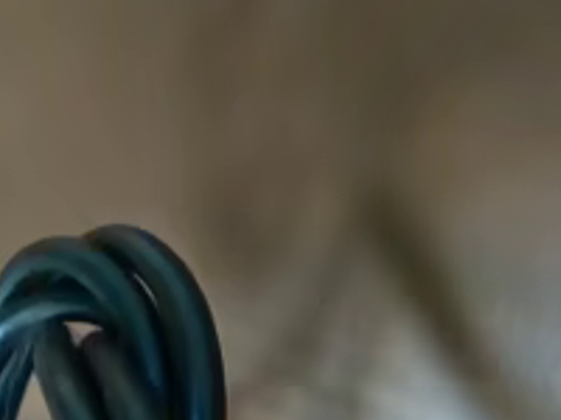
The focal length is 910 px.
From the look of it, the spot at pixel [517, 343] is 7 inches from the camera.
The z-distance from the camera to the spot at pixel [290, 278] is 8 inches.
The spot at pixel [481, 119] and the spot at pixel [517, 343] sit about 2 inches from each other.
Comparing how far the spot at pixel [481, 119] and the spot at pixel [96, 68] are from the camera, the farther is the spot at pixel [96, 68].
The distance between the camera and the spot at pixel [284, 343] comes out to 8 inches.
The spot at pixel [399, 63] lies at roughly 8 inches from the camera.
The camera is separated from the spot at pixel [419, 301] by 8 inches.
